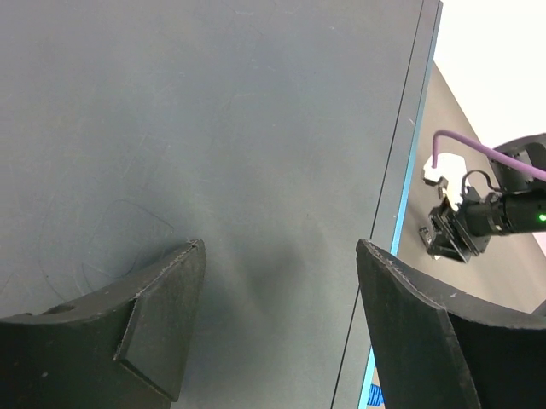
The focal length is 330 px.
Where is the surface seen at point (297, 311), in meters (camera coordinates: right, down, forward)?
(0.010, 0.053, 0.166)

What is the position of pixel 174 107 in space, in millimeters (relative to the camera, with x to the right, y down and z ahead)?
(-51, -48, 165)

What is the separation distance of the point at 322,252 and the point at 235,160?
0.221ft

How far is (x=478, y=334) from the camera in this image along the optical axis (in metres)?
0.058

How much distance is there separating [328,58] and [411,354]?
0.183 m

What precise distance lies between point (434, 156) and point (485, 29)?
0.418 metres

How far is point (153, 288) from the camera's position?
0.305 ft

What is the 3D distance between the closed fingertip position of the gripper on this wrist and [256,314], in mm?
36

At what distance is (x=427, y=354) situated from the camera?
0.254ft

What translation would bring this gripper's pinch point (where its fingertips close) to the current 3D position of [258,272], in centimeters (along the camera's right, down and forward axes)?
(-1.0, 1.4, 1.4)

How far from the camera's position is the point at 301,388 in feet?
0.520

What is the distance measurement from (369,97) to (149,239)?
6.37 inches

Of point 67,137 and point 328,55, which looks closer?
point 67,137

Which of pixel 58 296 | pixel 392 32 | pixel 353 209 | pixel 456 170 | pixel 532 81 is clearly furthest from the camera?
pixel 532 81

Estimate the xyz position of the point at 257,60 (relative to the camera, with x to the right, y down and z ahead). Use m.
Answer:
(-0.012, -0.083, 0.191)

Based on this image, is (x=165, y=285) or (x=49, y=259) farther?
(x=49, y=259)

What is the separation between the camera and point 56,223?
134 mm

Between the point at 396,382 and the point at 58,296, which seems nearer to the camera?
the point at 396,382

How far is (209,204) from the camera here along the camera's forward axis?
6.34 inches

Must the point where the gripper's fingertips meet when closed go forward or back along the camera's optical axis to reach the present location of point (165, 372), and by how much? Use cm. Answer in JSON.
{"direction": "back", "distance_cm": 4.8}

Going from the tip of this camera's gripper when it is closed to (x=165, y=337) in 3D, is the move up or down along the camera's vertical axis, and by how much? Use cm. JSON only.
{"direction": "down", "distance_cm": 2.2}

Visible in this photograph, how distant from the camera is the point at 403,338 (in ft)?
0.305

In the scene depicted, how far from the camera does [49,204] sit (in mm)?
134

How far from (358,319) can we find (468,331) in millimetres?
125

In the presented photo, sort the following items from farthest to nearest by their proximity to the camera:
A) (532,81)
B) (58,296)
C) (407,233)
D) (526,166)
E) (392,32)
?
(532,81) → (407,233) → (526,166) → (392,32) → (58,296)

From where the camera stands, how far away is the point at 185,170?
0.160 metres

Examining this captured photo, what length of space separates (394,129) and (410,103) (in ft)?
0.092
